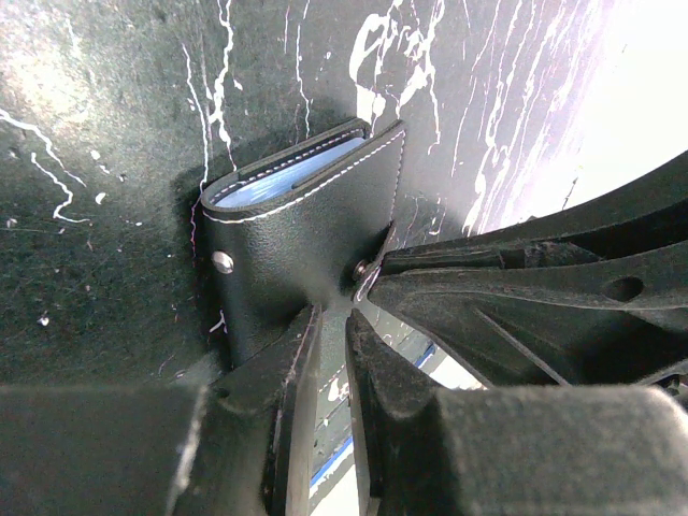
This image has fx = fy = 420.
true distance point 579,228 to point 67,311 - 146 mm.
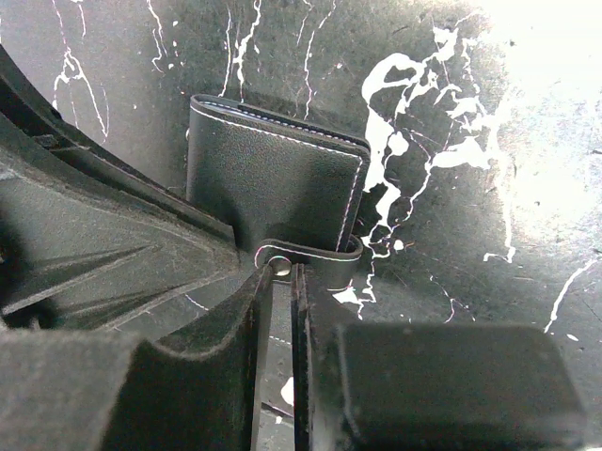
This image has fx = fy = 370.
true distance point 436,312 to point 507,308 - 29 mm.
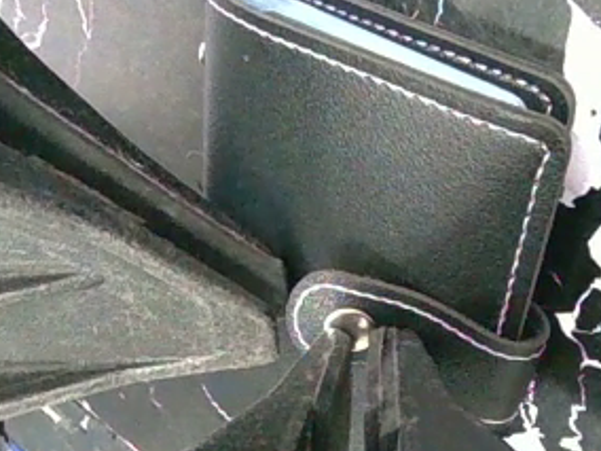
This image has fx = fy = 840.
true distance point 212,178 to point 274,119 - 28 mm.
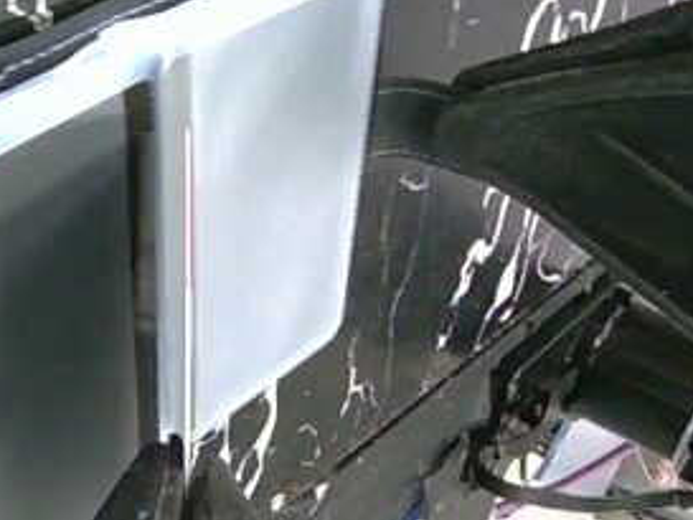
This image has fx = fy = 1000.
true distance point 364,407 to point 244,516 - 204 mm.
